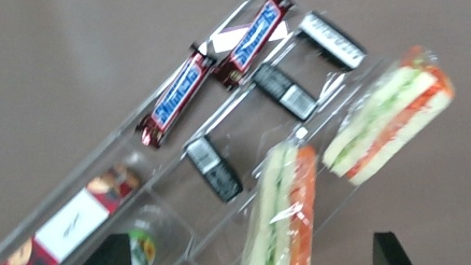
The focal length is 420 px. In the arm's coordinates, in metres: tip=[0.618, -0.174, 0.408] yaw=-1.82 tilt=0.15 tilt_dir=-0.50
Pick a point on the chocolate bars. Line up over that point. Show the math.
Chocolate bars: pixel (253, 39)
Where the gripper would land: (266, 139)
Gap right in the image ≈ -0.013 m
Gap up in the image ≈ 0.130 m
Image right, in the arm's axes = (cos(yaw), sin(yaw)) = (cos(-1.82), sin(-1.82)) = (-0.247, -0.969)
Image up, in the arm's axes = (-sin(yaw), cos(yaw)) = (0.969, -0.247)
Move = gap right × image right + gap up × image up = -0.013 × (-0.247, -0.969) + 0.130 × (0.969, -0.247) = (0.129, -0.020) m
Goal = tip + move = (0.618, -0.174) + (0.129, -0.020) = (0.747, -0.194) m
Length of the move = √(0.129² + (-0.020)²) = 0.131 m
Already lined up (within 0.02 m)? 0.131 ≥ 0.02, so no
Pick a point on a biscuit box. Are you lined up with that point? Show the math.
Biscuit box: pixel (46, 251)
Where the gripper would land: (266, 139)
Gap right in the image ≈ -0.240 m
Gap up in the image ≈ -0.107 m
Image right, in the arm's axes = (cos(yaw), sin(yaw)) = (cos(-1.82), sin(-1.82)) = (-0.247, -0.969)
Image up, in the arm's axes = (-sin(yaw), cos(yaw)) = (0.969, -0.247)
Move = gap right × image right + gap up × image up = -0.240 × (-0.247, -0.969) + (-0.107) × (0.969, -0.247) = (-0.044, 0.259) m
Goal = tip + move = (0.618, -0.174) + (-0.044, 0.259) = (0.574, 0.085) m
Length of the move = √((-0.044)² + 0.259²) = 0.263 m
Lined up (within 0.02 m)? 0.263 ≥ 0.02, so no
